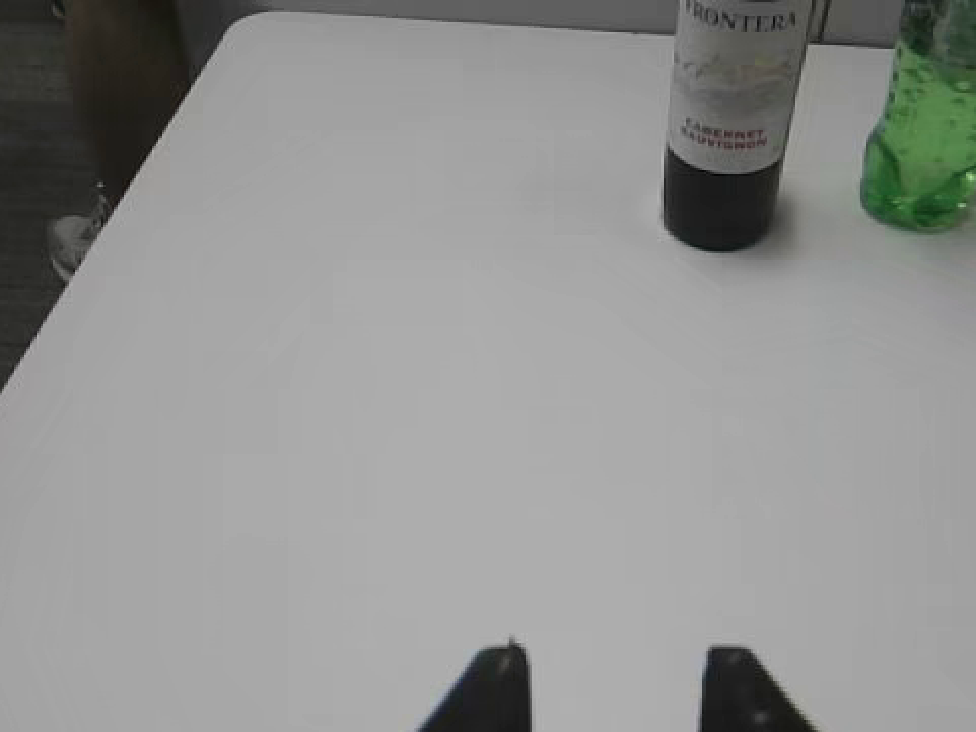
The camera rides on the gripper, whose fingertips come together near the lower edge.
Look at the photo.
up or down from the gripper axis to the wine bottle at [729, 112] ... up
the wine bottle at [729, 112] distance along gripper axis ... 39 cm
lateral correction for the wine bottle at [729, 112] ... right
